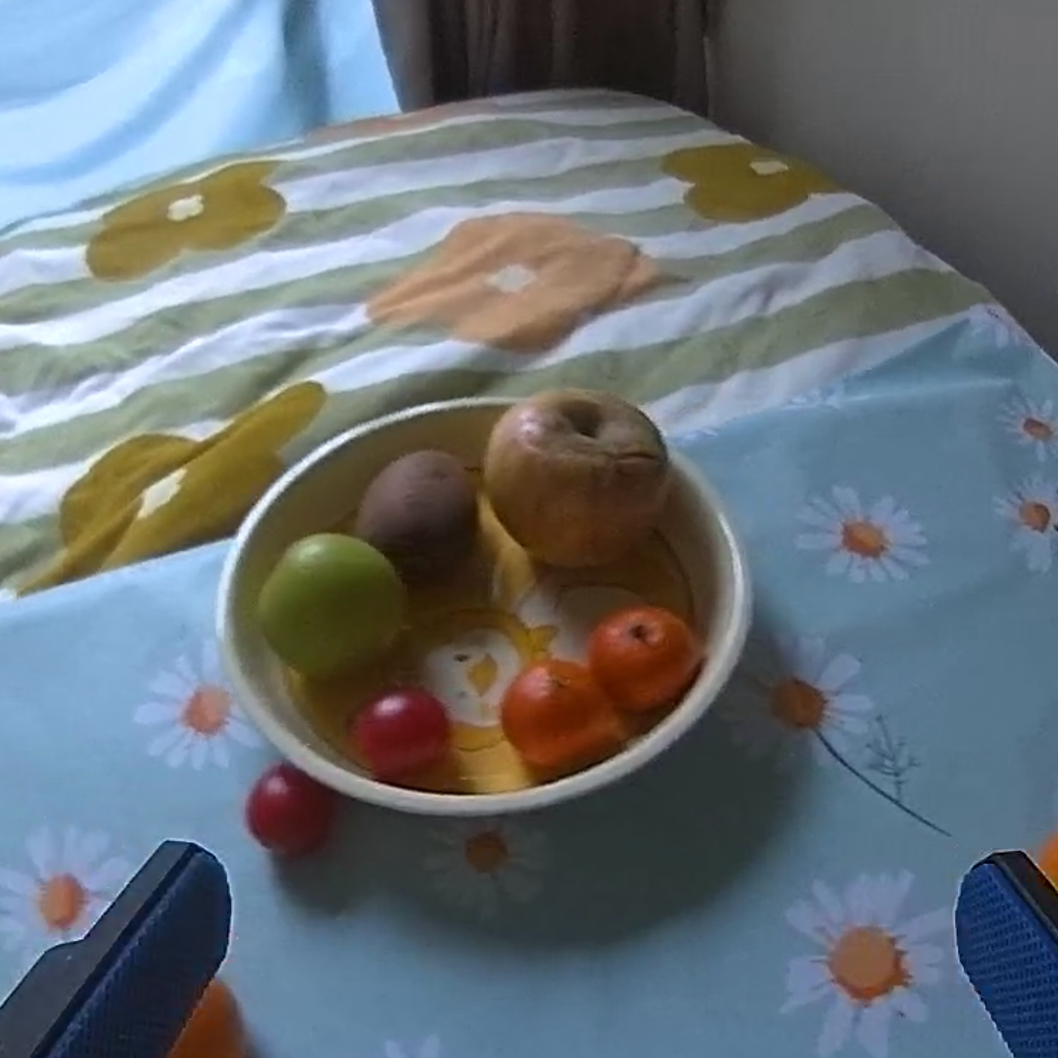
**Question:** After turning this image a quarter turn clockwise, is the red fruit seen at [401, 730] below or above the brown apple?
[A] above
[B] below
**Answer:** [A]

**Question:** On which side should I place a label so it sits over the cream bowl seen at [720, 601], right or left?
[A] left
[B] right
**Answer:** [B]

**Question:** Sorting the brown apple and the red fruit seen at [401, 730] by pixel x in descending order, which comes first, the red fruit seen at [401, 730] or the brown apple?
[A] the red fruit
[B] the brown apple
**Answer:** [B]

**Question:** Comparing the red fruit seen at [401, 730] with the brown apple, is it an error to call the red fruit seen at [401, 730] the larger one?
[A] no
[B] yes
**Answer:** [B]

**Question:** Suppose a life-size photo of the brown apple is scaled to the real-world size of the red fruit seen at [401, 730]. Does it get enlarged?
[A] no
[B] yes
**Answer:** [A]

